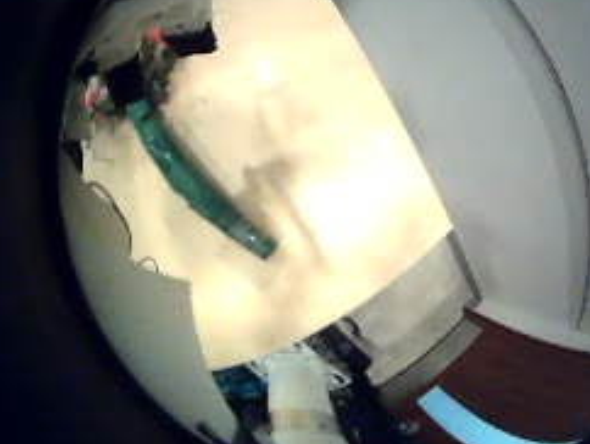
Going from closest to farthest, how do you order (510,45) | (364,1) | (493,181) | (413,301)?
(510,45) < (493,181) < (364,1) < (413,301)

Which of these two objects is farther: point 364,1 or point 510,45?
point 364,1

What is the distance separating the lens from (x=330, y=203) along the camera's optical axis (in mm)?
237

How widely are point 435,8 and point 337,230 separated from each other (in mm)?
777

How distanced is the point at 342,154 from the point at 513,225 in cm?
80.5

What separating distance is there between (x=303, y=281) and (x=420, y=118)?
830 millimetres

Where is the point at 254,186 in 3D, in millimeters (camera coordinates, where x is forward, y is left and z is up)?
(241, 51, 41)

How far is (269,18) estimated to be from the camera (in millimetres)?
202

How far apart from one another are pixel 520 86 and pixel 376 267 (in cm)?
61.0

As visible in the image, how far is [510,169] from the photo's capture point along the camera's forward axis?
11.71 inches

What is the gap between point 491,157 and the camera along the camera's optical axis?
35.3 centimetres

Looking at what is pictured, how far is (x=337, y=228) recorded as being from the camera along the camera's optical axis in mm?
241

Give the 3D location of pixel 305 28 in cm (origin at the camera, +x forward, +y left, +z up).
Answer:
(20.0, 2.3, 29.6)

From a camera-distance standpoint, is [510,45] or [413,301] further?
[413,301]

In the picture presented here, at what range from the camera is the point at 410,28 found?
0.341 meters

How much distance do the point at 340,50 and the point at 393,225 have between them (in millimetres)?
288

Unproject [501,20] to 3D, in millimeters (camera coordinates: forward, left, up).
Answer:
(48, -454, 499)

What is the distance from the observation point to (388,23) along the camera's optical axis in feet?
1.372

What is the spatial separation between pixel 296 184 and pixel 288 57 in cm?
18.7

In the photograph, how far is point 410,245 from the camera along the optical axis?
0.781 ft

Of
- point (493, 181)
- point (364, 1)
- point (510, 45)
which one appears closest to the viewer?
point (510, 45)

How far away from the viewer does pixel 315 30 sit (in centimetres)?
20.0

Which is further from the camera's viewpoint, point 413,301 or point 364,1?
point 413,301
